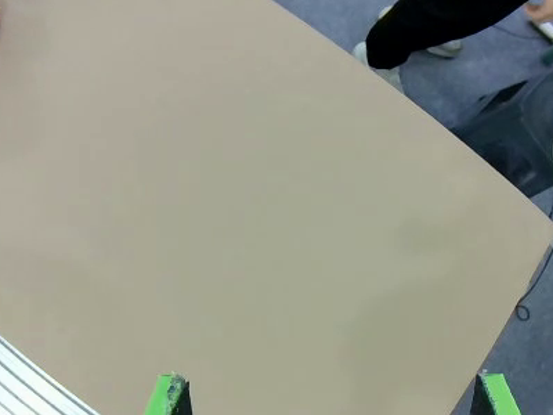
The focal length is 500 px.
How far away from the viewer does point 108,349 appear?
1.981 feet

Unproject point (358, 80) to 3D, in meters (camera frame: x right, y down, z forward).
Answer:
(0.115, -0.182, 0.694)

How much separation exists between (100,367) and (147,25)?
0.47 metres

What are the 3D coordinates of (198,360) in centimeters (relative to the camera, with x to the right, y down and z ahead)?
(-10.2, 19.3, 61.4)

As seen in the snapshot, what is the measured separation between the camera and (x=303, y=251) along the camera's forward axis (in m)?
0.65

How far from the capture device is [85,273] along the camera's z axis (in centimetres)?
61.5

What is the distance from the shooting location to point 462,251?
673 mm

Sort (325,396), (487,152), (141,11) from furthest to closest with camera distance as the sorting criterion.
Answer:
(487,152), (141,11), (325,396)

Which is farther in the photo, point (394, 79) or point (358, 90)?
point (394, 79)

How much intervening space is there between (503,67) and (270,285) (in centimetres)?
154.7

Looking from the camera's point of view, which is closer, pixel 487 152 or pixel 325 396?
pixel 325 396

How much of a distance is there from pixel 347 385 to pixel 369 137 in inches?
13.32

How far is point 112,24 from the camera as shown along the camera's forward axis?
0.67 meters

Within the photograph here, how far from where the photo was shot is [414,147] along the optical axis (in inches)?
27.08

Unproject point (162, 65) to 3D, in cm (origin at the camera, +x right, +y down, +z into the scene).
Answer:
(-15.9, -19.7, 66.6)

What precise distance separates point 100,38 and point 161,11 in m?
0.09

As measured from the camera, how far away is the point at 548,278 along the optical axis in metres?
1.62

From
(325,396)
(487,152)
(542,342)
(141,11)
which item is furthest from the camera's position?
(542,342)

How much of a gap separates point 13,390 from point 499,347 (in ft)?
4.92

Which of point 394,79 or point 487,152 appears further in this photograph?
point 394,79

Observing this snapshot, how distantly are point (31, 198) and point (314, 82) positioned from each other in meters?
0.42

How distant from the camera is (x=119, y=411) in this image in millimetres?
593

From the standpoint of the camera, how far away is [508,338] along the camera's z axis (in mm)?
1578
